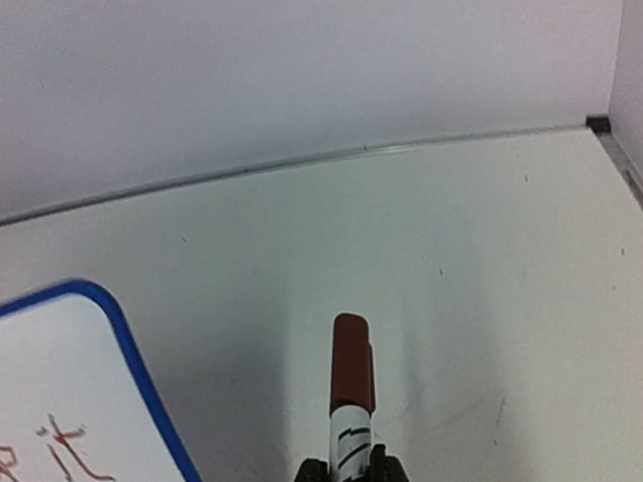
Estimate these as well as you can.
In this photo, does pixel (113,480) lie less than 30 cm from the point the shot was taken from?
Yep

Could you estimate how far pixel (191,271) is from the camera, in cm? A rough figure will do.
45 cm

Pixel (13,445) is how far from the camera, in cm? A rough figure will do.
18 cm

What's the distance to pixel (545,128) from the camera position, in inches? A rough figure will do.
20 in

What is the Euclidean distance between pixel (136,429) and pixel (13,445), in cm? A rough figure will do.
8 cm

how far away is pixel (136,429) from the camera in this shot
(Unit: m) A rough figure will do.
0.18 m

